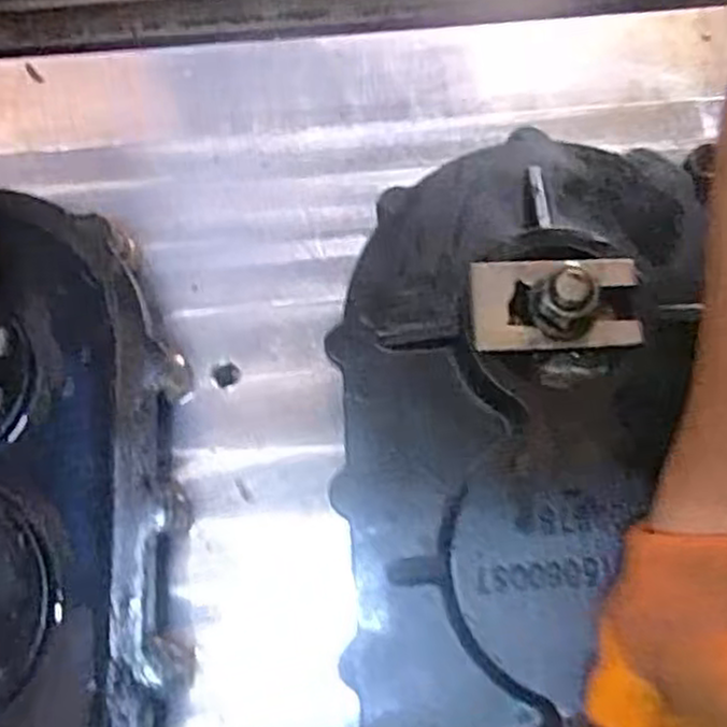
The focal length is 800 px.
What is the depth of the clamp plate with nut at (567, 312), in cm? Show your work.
Edge pixels: (469, 319), (640, 316)
Physical size ≈ 7.2 cm
Size in the image = √((640 - 469)² + (319 - 316)²) = 171 px
Distance = focal length × physical size / size in the image = 800 × 7.2 / 171 = 33.7 cm
